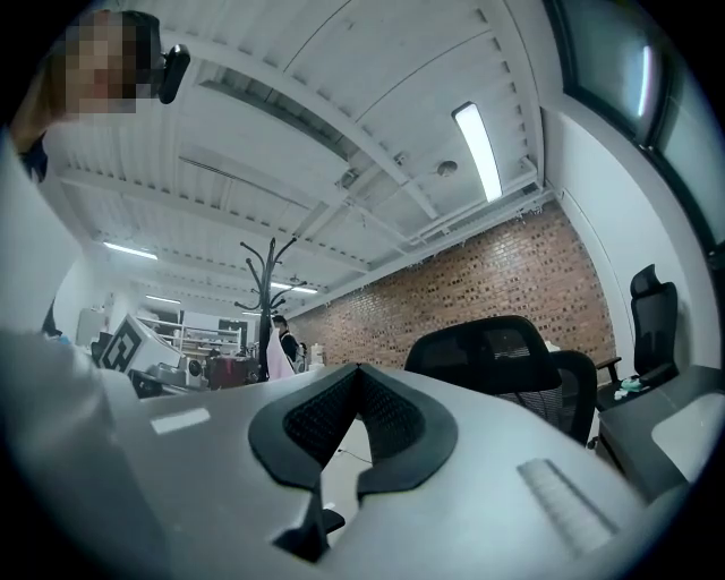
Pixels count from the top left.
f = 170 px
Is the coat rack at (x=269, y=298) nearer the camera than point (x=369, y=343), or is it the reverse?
The coat rack at (x=269, y=298)
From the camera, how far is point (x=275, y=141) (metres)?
1.011 metres
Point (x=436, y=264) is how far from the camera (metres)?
2.612 metres
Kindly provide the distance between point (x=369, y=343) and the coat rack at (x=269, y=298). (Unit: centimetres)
283.4 centimetres
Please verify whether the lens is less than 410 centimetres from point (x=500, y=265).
Yes
